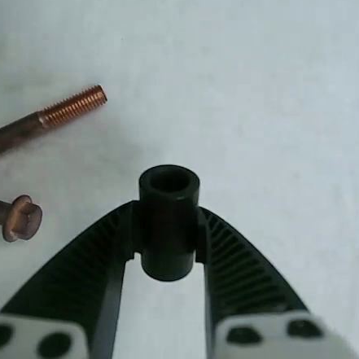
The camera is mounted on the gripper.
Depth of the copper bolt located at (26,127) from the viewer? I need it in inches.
I'd estimate 6 inches.

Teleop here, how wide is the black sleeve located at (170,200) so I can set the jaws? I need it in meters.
Probably around 0.02 meters.

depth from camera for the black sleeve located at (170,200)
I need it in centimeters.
Maybe 12 centimeters.

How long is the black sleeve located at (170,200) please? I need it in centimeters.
That's around 4 centimeters.

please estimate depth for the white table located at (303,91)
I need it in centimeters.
Maybe 17 centimeters.

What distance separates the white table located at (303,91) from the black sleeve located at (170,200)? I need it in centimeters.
About 9 centimeters, straight-line.

